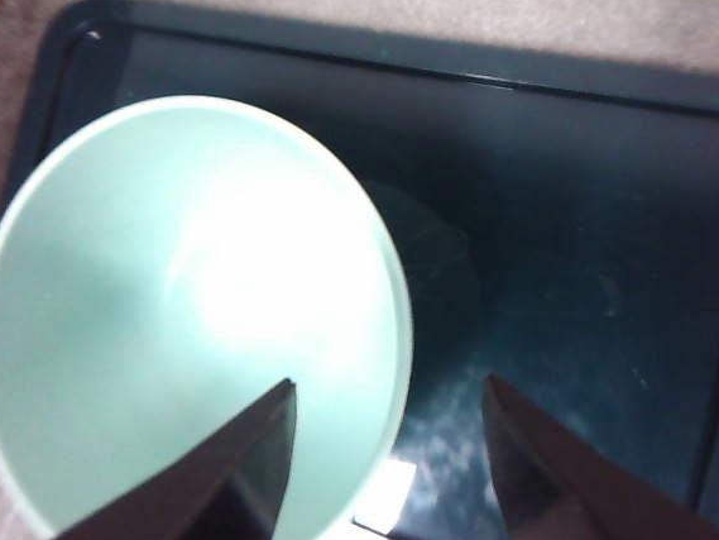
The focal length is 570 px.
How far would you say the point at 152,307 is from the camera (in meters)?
0.190

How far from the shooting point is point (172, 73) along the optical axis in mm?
211

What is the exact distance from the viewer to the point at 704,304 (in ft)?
0.505

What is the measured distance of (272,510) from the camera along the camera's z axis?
10.7cm

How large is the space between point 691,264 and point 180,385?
0.525ft

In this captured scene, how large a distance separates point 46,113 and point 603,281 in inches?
8.27

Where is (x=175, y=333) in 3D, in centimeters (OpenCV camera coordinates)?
(-6.1, 2.1, 19.3)

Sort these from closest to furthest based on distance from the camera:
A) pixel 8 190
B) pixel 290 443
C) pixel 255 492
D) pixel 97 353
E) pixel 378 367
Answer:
pixel 255 492 → pixel 290 443 → pixel 378 367 → pixel 97 353 → pixel 8 190

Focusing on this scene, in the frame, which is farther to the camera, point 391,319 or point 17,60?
point 17,60

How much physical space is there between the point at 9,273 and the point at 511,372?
0.143 m

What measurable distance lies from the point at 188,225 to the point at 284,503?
0.091m

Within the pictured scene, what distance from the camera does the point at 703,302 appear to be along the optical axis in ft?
0.505

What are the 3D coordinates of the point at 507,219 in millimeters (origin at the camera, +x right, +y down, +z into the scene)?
(45, -15, 171)

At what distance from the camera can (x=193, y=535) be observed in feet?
0.248

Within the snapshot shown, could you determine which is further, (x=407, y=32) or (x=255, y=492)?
(x=407, y=32)

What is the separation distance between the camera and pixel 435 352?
17.6 centimetres

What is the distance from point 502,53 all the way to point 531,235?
2.22 inches

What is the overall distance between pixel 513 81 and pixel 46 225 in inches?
5.54

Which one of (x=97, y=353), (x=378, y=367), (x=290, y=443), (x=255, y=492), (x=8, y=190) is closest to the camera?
(x=255, y=492)

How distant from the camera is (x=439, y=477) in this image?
174 millimetres

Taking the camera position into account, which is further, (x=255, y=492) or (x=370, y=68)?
(x=370, y=68)

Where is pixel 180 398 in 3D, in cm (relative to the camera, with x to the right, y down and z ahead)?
(-5.8, 4.2, 19.0)

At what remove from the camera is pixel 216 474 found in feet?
0.278
